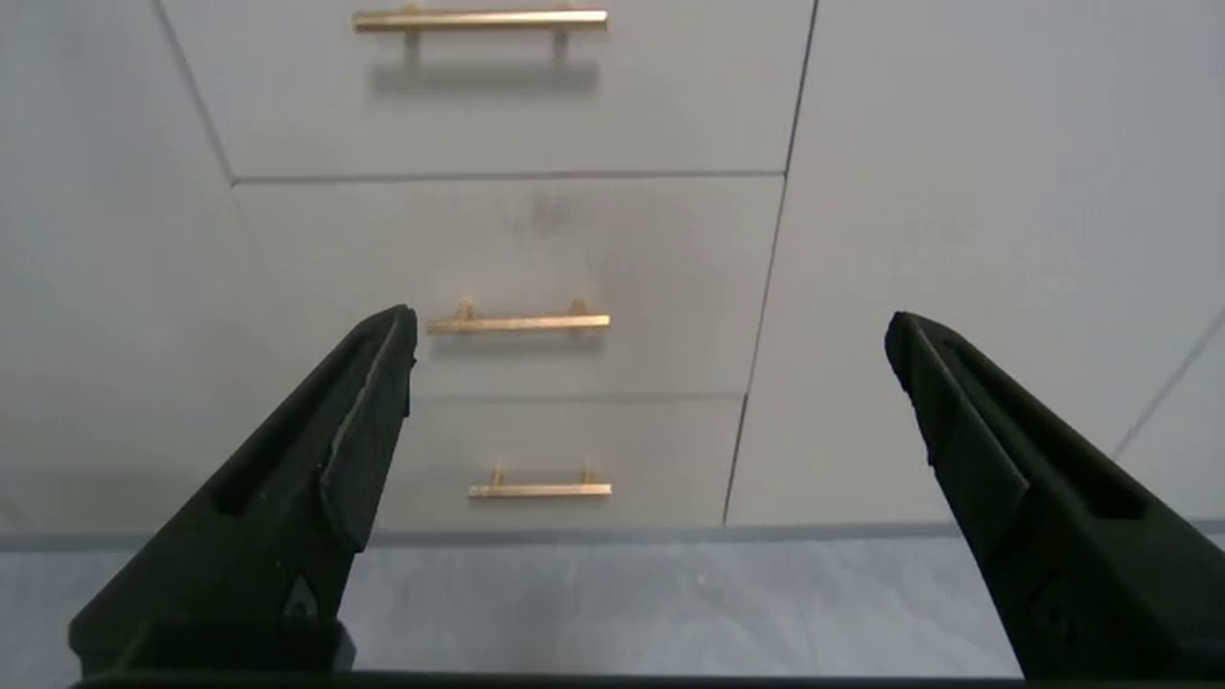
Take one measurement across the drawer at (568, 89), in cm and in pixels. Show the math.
Real size ≈ 39.5 cm
Edge pixels: (200, 89), (797, 89)
Size in the image = 797 - 200 = 597 px
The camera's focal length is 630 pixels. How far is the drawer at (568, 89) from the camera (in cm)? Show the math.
Distance = focal length × real size / size in the image = 630 × 39.5 / 597 = 41.7 cm
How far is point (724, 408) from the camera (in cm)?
63.6
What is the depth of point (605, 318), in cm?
52.0
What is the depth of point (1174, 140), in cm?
46.5
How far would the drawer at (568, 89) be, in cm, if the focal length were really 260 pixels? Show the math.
Distance = focal length × real size / size in the image = 260 × 39.5 / 597 = 17.2 cm
